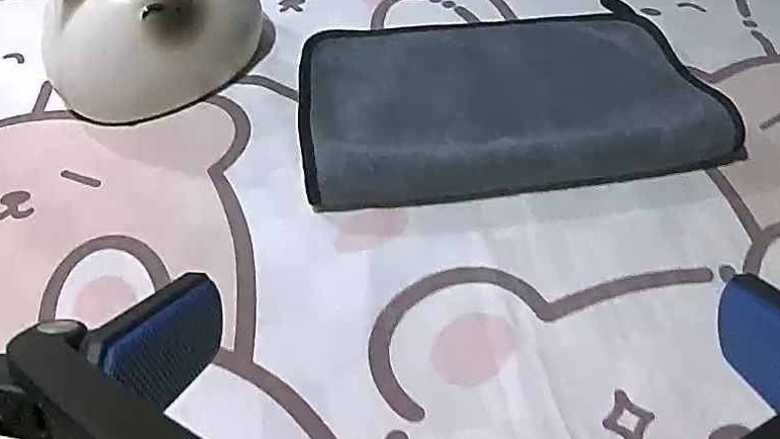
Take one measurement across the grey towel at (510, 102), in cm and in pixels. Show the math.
Physical size ≈ 30.2 cm
Endpoints: (298, 127), (702, 81)
Size in the image = sqrt((702 - 298)^2 + (127 - 81)^2) = 407 px
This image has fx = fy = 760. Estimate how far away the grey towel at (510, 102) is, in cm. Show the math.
Depth = focal length * physical size / size in the image = 760 * 30.2 / 407 = 56.4 cm
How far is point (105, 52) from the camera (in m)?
0.486
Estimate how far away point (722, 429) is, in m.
0.357
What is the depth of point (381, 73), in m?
0.565
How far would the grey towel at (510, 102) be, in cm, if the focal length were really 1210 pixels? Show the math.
Depth = focal length * physical size / size in the image = 1210 * 30.2 / 407 = 89.8 cm
